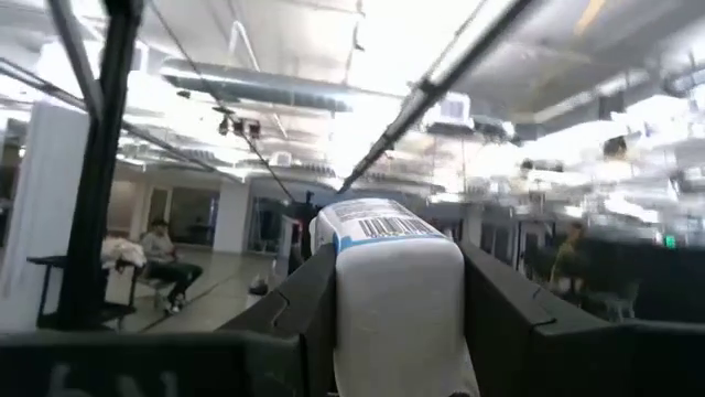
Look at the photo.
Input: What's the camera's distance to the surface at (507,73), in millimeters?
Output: 3401 mm.
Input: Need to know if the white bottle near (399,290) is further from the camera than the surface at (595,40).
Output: No.
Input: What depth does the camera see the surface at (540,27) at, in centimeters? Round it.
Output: 278 cm.
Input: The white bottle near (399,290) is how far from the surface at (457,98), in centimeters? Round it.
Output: 388 cm.
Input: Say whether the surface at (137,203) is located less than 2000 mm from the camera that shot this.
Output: No.
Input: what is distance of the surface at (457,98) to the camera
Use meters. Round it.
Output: 3.67 m.
